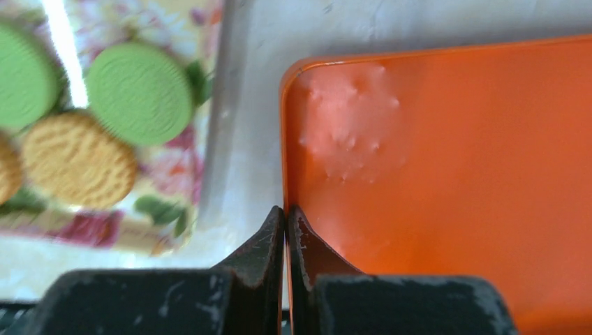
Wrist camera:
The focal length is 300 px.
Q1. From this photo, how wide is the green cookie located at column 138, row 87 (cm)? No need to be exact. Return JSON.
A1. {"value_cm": 4}

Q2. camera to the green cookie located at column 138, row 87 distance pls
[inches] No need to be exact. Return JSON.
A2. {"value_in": 5}

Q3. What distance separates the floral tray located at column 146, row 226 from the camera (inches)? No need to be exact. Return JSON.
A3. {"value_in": 7}

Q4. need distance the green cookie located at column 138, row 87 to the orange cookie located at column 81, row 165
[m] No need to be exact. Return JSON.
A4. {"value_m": 0.05}

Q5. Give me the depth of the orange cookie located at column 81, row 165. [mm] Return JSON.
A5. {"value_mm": 140}

